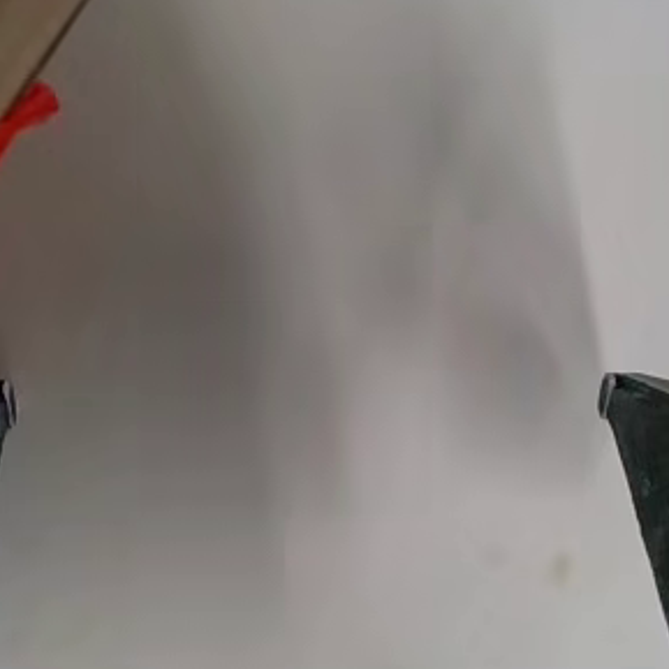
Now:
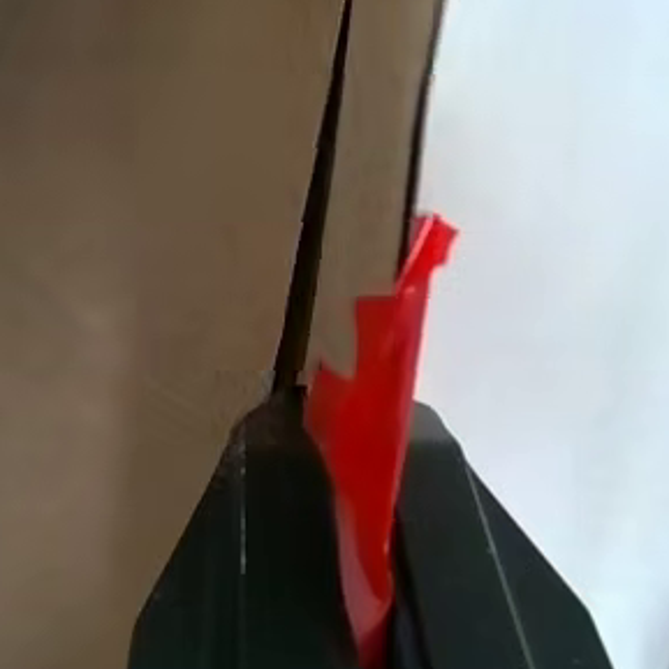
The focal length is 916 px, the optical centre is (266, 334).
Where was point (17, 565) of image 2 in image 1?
out of view
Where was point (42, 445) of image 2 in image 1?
out of view
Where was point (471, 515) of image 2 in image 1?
on the gripper
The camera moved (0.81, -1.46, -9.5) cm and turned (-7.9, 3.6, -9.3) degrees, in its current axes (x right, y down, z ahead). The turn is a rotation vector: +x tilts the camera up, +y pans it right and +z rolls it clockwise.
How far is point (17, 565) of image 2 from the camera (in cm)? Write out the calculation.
Match in image 1: out of view, so can't triangulate
Depth ≈ 10.8 cm
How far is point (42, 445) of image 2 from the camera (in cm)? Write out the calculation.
Match in image 1: out of view, so can't triangulate
Depth ≈ 10.9 cm
